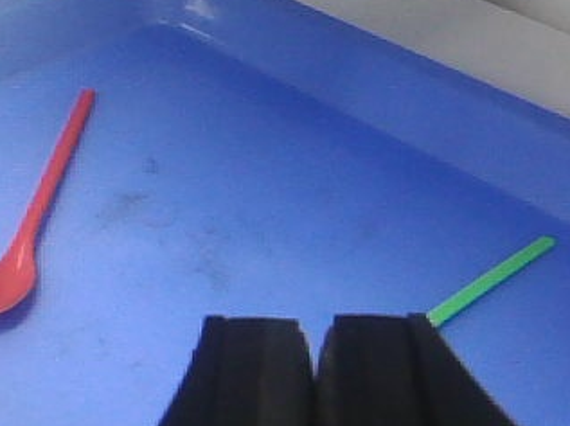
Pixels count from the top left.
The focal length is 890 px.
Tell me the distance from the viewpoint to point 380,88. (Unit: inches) 14.8 in or so.
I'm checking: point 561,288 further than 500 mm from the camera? No.
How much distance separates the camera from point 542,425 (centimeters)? Point 542,425 sits about 26.4 cm away.
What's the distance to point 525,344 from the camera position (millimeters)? 288 mm from the camera.
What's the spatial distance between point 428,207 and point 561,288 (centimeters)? Roughly 5.8 cm in a straight line.
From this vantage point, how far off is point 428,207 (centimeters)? 33.9 cm from the camera.
